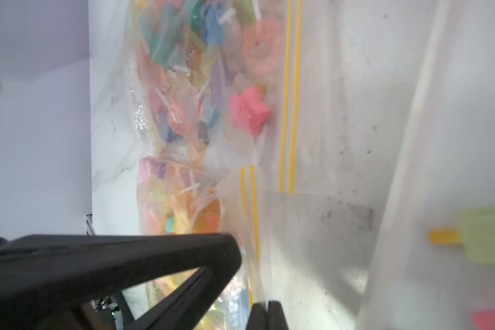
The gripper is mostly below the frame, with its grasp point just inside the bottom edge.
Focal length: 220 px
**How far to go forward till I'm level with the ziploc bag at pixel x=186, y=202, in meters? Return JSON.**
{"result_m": 0.080}

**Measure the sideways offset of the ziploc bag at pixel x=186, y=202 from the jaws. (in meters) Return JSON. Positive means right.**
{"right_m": -0.059}

